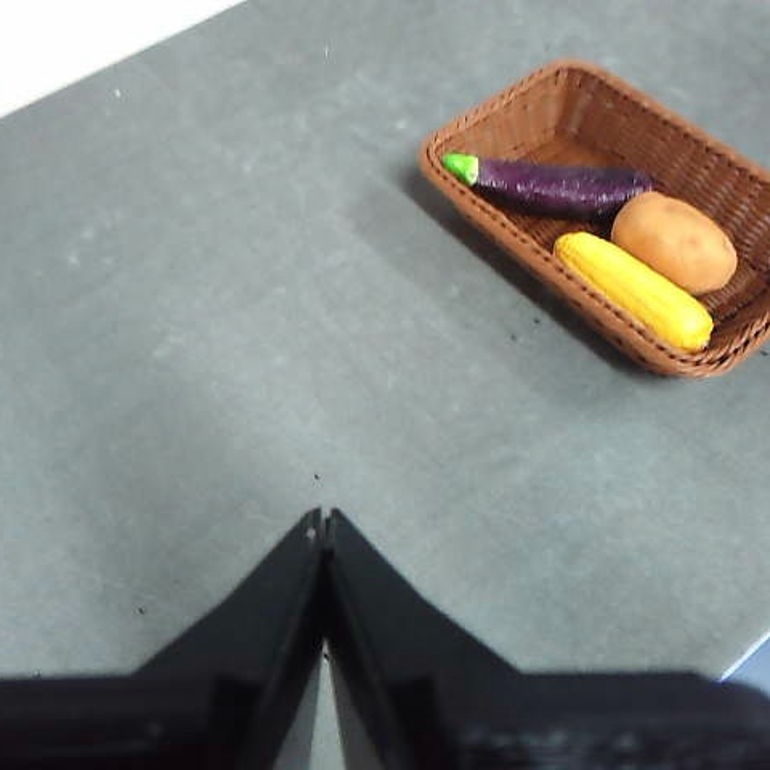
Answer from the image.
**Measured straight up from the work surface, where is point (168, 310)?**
0.0 centimetres

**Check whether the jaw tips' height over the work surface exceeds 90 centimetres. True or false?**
false

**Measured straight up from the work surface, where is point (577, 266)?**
4.4 centimetres

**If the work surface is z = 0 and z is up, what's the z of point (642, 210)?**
5.7 centimetres

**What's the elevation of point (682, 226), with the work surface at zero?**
6.1 centimetres

